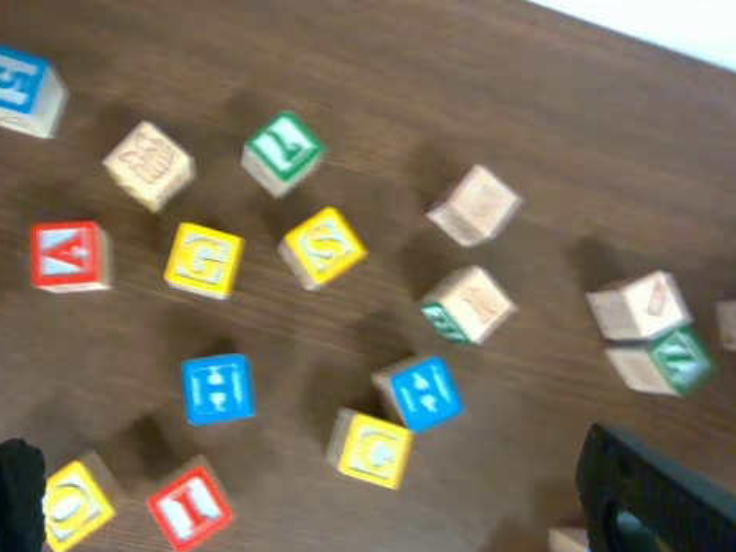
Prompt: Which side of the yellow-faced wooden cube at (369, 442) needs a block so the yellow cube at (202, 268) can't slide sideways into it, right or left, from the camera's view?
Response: left

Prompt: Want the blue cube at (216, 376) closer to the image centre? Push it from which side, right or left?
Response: left

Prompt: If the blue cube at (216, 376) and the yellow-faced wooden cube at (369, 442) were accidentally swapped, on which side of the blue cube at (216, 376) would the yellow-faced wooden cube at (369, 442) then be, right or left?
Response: left

